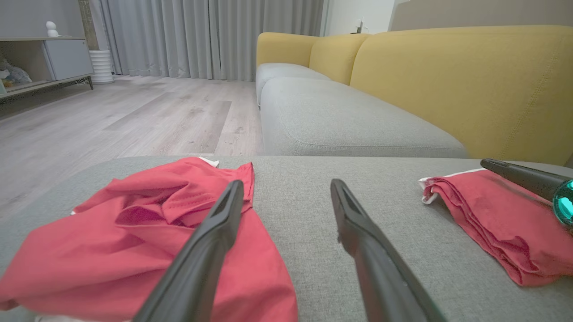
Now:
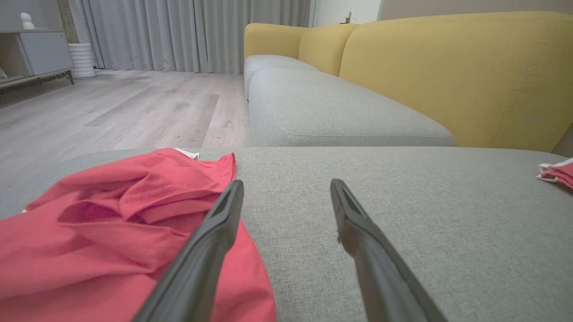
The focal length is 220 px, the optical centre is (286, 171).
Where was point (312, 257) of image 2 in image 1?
[326, 261]
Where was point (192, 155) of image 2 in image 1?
[214, 164]
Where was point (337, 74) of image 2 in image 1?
[348, 83]
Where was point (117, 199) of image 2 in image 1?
[159, 204]
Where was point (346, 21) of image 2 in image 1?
[357, 31]
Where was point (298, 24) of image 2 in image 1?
[309, 33]
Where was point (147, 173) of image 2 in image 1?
[186, 183]
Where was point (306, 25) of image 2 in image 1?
[317, 34]
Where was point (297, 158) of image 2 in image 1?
[311, 167]
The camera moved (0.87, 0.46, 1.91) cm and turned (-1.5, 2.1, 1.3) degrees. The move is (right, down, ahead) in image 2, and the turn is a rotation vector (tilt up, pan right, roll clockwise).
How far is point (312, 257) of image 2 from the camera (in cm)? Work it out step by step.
Same point in image 1: (326, 261)
Lens distortion: small
With the camera's turn undone = (326, 261) rotated by (1.5, -2.1, -1.3) degrees = (319, 253)
Parallax in x = 319 - 312 = 7 px, too small to triangulate
Estimated depth: about 16.7 cm
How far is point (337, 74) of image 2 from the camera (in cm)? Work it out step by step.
Same point in image 1: (348, 83)
Lens distortion: small
With the camera's turn undone = (348, 83) rotated by (1.5, -2.1, -1.3) degrees = (338, 76)
Parallax in y = 76 - 74 = 2 px, too small to triangulate
Estimated depth: about 152.1 cm
